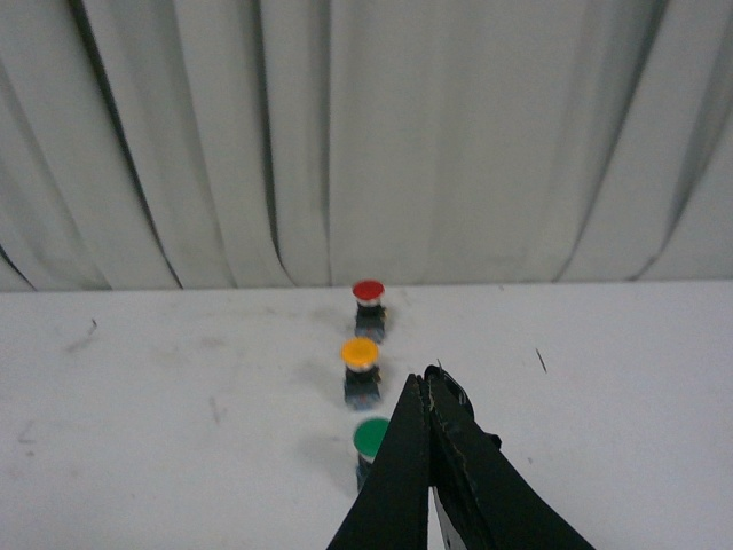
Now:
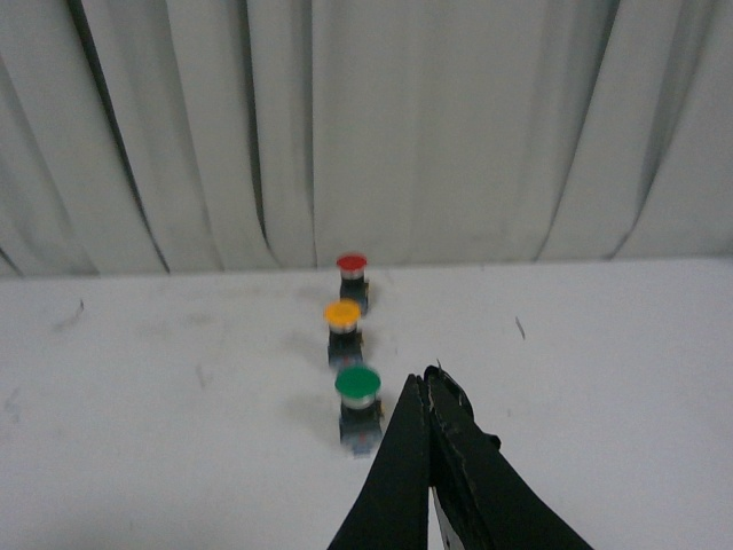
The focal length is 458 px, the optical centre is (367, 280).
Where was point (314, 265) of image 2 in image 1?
[329, 284]
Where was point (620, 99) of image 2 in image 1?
[656, 122]
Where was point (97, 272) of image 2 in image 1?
[109, 286]
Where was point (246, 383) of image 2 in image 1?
[261, 418]
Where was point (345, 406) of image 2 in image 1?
[363, 460]
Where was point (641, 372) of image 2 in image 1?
[668, 415]
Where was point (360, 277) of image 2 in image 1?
[376, 305]
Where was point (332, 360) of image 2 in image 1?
[349, 397]
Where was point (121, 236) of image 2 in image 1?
[133, 253]
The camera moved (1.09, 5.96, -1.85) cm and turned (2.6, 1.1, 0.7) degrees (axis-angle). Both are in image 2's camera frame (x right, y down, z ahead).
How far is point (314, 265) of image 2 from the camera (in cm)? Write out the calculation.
In image 1: (329, 284)
Lens distortion: small
Without the rotation = (329, 284) rotated by (-2.6, -1.1, -0.7) degrees = (320, 305)
Disparity in y = 305 - 265 = 40 px
Pixels from centre = 305 - 280 = 25 px
Depth = (focal length * move down - pixels from centre * move ahead) / disparity = (458 * 5.96 - 25 * (-1.85)) / 40 = (2729.68 - (-46.25)) / 40 = 2775.93 / 40 = 69.4 cm
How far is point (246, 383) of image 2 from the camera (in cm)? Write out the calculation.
In image 1: (261, 418)
Lens distortion: small
Without the rotation = (261, 418) rotated by (-2.6, -1.1, -0.7) degrees = (252, 443)
Disparity in y = 443 - 383 = 60 px
Pixels from centre = 443 - 280 = 163 px
Depth = (focal length * move down - pixels from centre * move ahead) / disparity = (458 * 5.96 - 163 * (-1.85)) / 60 = (2729.68 - (-301.55)) / 60 = 3031.23 / 60 = 50.5 cm
